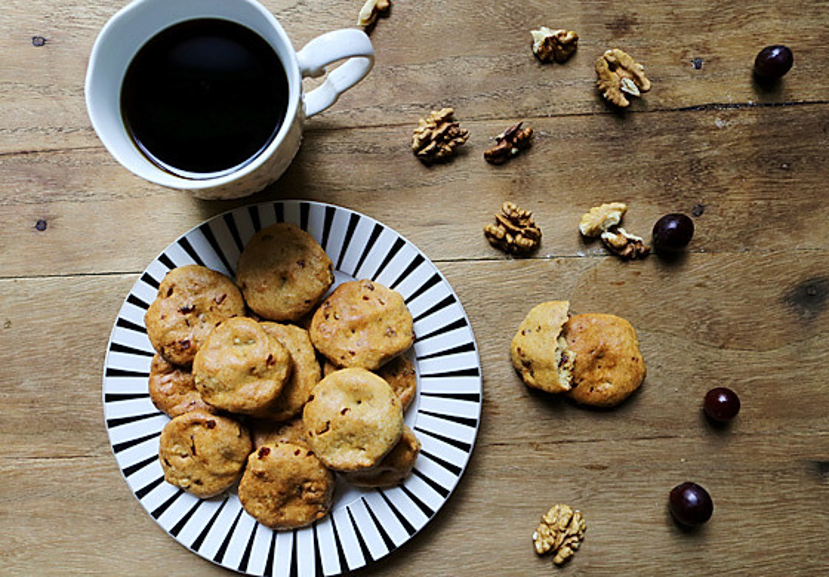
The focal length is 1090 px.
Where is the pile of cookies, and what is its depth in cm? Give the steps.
Pixel: (282, 380)
Endpoints: (196, 265), (356, 484)
Size in pixels = √((356 - 196)² + (484 - 265)²) = 271 px
True size ≈ 13.6 cm
Depth = focal length × true size / size in pixels = 1090 × 13.6 / 271 = 54.7 cm
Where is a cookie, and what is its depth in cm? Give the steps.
Pixel: (353, 419)
Endpoints: (341, 469), (364, 370)
Size in pixels = √((364 - 341)² + (469 - 370)²) = 102 px
True size ≈ 5.0 cm
Depth = focal length × true size / size in pixels = 1090 × 5.0 / 102 = 53.4 cm
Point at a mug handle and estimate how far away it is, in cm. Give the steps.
Pixel: (341, 74)
Endpoints: (305, 116), (360, 30)
Size in pixels = √((360 - 305)² + (116 - 30)²) = 102 px
True size ≈ 4.6 cm
Depth = focal length × true size / size in pixels = 1090 × 4.6 / 102 = 49.2 cm
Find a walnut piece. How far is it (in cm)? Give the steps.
Pixel: (560, 533)
Endpoints: (552, 561), (572, 509)
Size in pixels = √((572 - 552)² + (561 - 509)²) = 56 px
True size ≈ 2.9 cm
Depth = focal length × true size / size in pixels = 1090 × 2.9 / 56 = 56.4 cm
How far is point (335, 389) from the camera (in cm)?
53.8
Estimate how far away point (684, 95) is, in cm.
59.1
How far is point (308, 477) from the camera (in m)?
0.545
